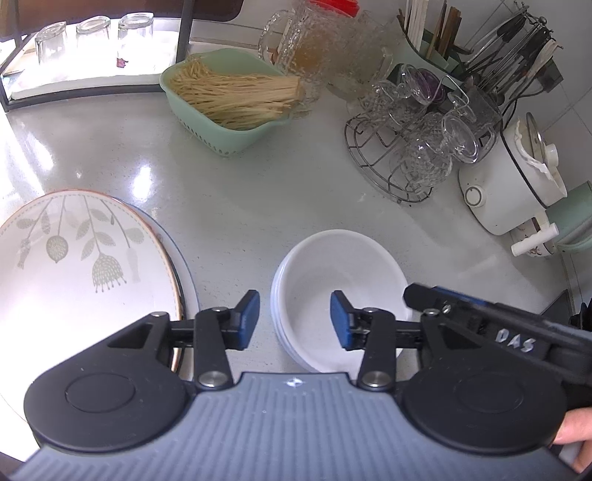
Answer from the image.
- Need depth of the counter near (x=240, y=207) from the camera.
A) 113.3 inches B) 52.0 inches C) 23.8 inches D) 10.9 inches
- D
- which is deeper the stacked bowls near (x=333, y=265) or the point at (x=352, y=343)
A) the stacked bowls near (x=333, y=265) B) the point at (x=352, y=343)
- A
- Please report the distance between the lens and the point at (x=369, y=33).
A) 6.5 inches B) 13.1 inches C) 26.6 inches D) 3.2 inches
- B
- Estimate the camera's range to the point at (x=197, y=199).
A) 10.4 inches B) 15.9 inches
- A
